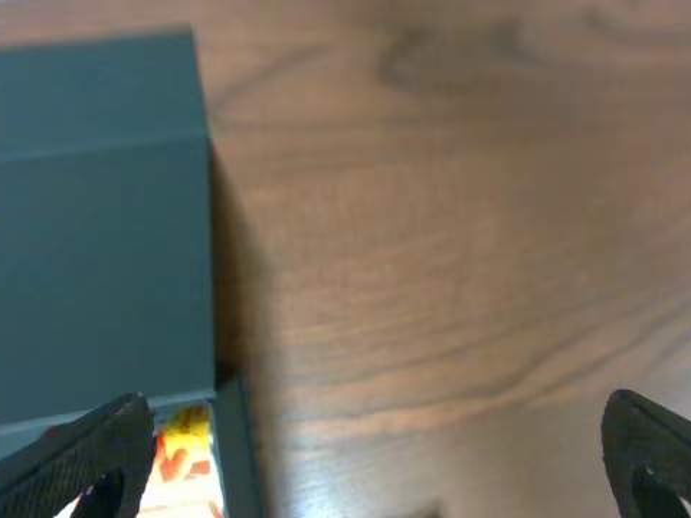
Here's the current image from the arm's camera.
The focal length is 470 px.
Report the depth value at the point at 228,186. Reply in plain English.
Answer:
Around 33.1 centimetres.
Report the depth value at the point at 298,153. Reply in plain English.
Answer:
Around 33.4 centimetres.
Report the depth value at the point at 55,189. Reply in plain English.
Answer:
Around 31.2 centimetres.
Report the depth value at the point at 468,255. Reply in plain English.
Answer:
Around 33.6 centimetres.
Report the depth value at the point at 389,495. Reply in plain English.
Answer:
Around 32.5 centimetres.
